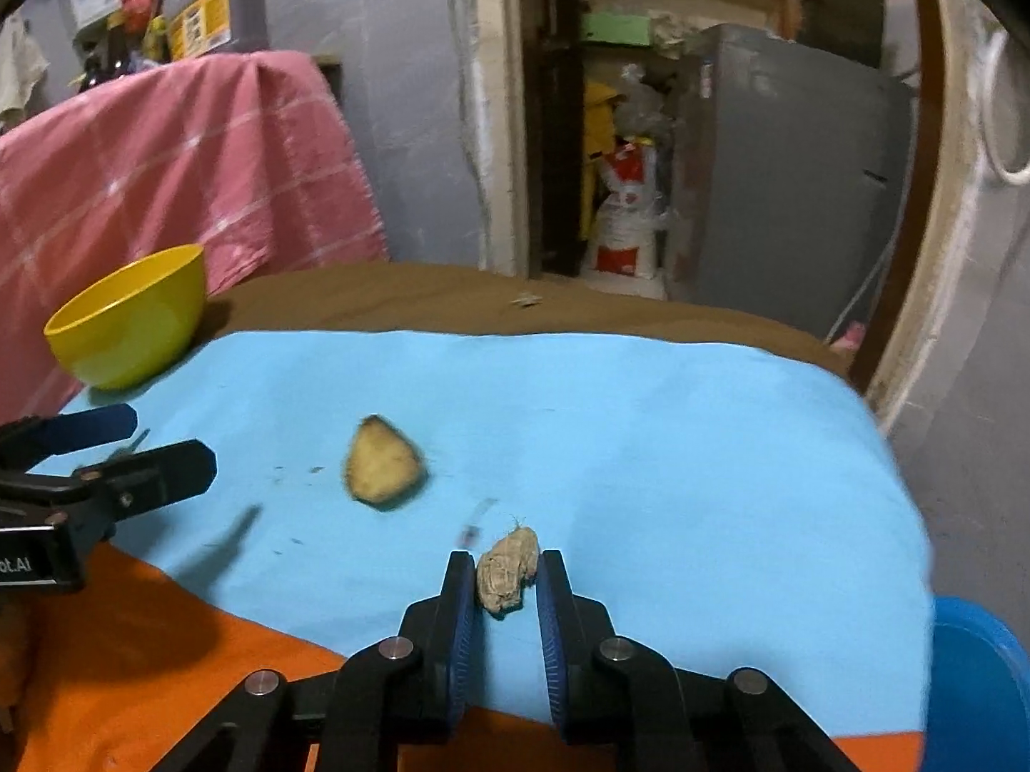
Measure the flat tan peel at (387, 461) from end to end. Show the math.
True size ≈ 2.9 cm
Edges: (367, 505), (401, 432)
Size in pixels = √((401 - 367)² + (505 - 432)²) = 81 px
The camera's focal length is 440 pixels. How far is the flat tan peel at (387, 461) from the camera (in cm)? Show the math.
Distance from the camera = focal length × true size / size in pixels = 440 × 2.9 / 81 = 15.8 cm
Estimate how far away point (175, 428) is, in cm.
18.6
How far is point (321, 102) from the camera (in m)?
0.39
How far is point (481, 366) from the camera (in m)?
0.18
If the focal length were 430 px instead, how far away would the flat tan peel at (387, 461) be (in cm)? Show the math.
Distance from the camera = focal length × true size / size in pixels = 430 × 2.9 / 81 = 15.4 cm
